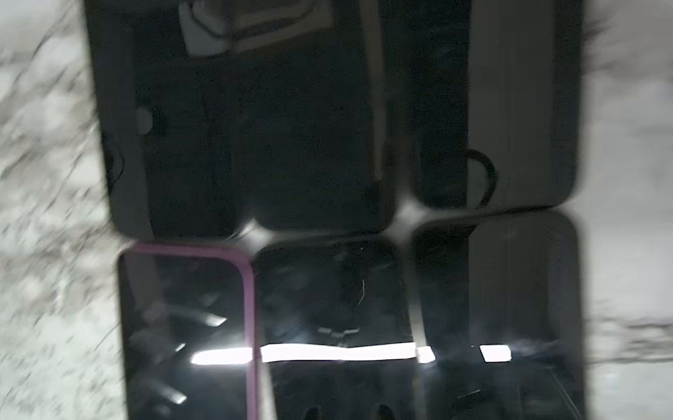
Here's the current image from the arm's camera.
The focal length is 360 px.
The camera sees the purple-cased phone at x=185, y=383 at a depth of eight inches.
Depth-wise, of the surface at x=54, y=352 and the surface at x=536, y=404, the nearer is the surface at x=536, y=404.
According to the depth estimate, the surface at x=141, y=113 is seven inches from the camera.
